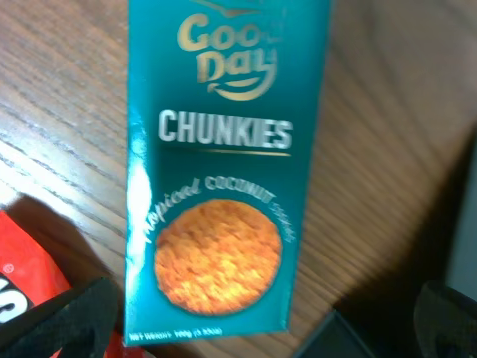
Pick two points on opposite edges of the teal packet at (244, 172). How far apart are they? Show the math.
True size ≈ 7.6 cm
Edge pixels: (128, 171), (308, 173)
Size in the image = √((308 − 128)² + (173 − 171)²) = 180 px
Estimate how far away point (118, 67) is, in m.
0.15
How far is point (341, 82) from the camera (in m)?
0.19
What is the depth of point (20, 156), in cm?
15.2
